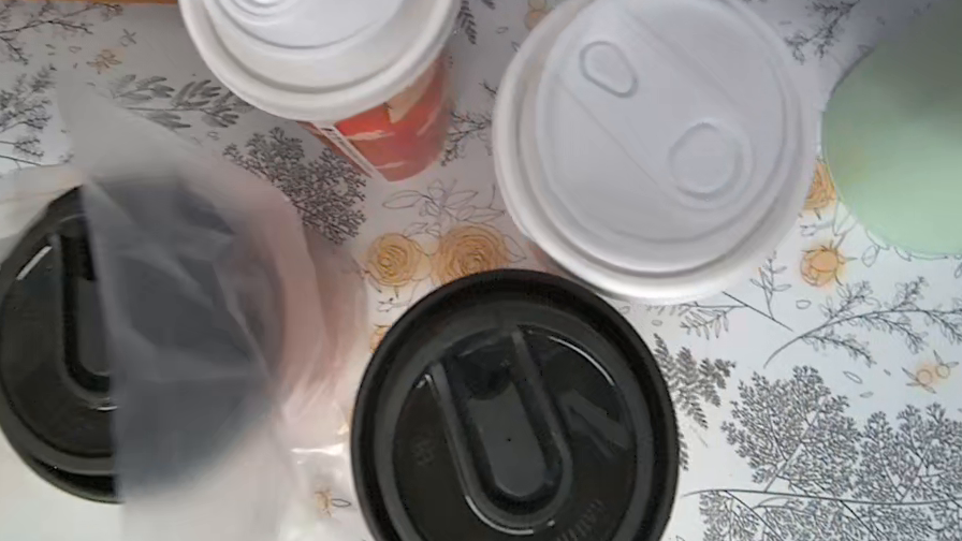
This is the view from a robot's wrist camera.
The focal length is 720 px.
(1) If this photo were mirrored side-to-side, on which side of centre would the white-lidded cup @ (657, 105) be: left or right?
[a] right
[b] left
Solution: b
(2) Which is nearer to bumping into the bottom border of the picture: the black lid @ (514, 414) or the white-lidded cup?
[a] the white-lidded cup
[b] the black lid
Solution: b
(3) If the photo were rotated a quarter turn counterclockwise, would the white-lidded cup end up nearer the bottom or top?
[a] bottom
[b] top
Solution: b
